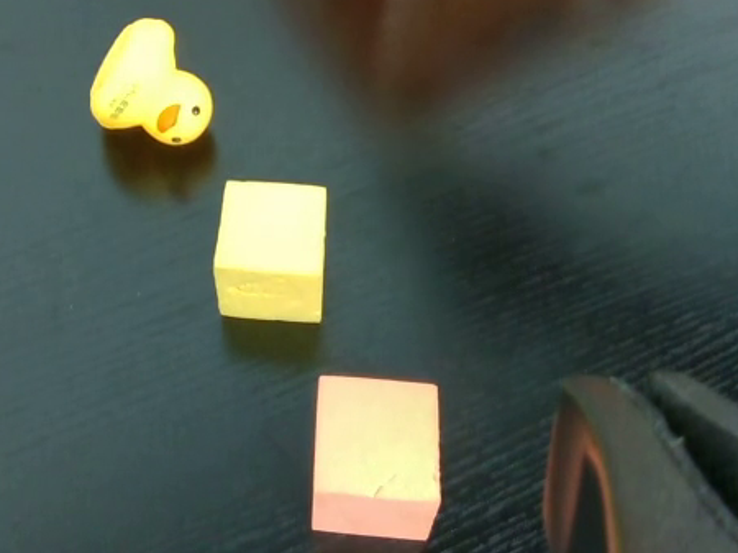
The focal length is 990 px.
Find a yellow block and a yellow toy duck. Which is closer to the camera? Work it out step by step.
Yellow block: pixel (269, 251), depth ≈ 34.5 cm
Yellow toy duck: pixel (151, 84), depth ≈ 39.7 cm
Depths: 34.5 < 39.7
Closer: yellow block
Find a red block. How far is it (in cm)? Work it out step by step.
Position in the image: (379, 458)
Edges: (373, 535), (382, 379)
Apparent size = √((382 - 373)² + (535 - 379)²) = 156 px
True size ≈ 4.9 cm
Distance from the camera = focal length · true size / apparent size = 990 · 4.9 / 156 = 31.1 cm
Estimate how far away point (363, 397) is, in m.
0.311
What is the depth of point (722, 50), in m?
0.443
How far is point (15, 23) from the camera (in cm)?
47.1
